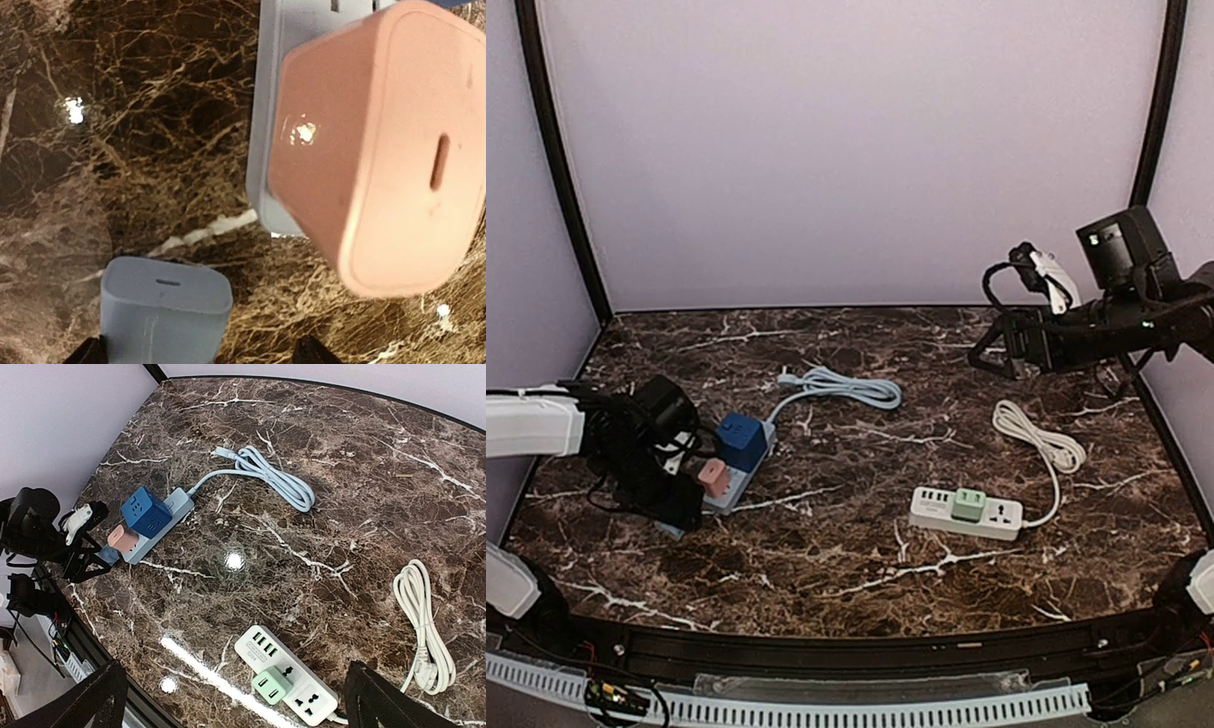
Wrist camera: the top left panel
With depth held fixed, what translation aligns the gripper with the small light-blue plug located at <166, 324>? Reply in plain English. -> 12 mm left and 13 mm up.
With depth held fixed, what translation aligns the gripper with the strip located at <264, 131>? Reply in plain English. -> 15 mm right and 68 mm up.
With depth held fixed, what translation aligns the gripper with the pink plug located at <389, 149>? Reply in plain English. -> 21 mm right and 77 mm up.
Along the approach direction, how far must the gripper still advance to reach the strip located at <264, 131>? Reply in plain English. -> 15 mm along the approach axis.
